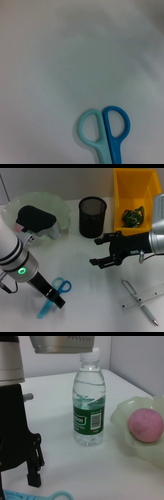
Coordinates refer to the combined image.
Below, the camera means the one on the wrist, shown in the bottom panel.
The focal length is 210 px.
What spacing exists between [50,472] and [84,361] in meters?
0.19

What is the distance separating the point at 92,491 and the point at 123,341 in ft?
1.88

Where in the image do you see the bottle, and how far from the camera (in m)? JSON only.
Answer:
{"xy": [89, 416], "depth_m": 0.362}

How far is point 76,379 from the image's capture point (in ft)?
1.16

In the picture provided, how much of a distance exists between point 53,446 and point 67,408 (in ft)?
0.52

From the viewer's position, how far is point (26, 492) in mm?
304

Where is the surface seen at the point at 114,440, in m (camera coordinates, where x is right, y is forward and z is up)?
(0.064, 0.413, -0.046)

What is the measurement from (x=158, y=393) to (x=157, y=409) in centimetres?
13.8

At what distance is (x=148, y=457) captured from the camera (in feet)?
1.18

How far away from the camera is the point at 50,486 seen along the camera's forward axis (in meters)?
0.31

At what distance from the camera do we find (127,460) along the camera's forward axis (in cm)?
36.4

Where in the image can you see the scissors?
(39,496)

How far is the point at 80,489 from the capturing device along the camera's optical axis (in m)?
0.31

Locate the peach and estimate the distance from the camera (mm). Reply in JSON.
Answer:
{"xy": [146, 424], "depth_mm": 379}

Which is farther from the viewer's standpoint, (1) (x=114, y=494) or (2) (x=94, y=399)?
(2) (x=94, y=399)

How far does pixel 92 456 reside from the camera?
37.2 centimetres

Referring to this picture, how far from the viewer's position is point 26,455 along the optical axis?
0.26m

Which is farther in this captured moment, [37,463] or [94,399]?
[94,399]

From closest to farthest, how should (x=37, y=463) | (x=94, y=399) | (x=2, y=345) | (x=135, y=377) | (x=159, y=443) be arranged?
(x=2, y=345) < (x=37, y=463) < (x=94, y=399) < (x=159, y=443) < (x=135, y=377)

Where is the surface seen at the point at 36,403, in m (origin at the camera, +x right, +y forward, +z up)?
(-0.122, 0.558, 0.038)
